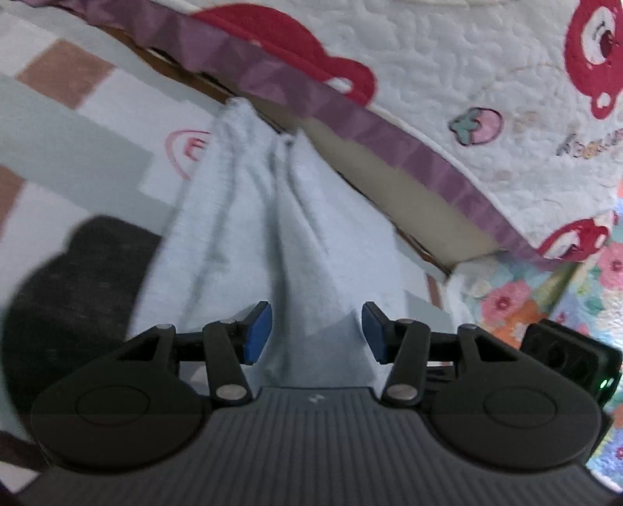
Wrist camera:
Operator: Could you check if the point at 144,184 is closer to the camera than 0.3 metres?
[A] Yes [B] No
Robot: [A]
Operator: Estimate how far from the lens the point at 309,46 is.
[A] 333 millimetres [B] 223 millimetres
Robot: [B]
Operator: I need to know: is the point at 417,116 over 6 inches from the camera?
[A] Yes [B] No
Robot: [A]
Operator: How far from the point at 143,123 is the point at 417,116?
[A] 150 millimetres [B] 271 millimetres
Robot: [B]
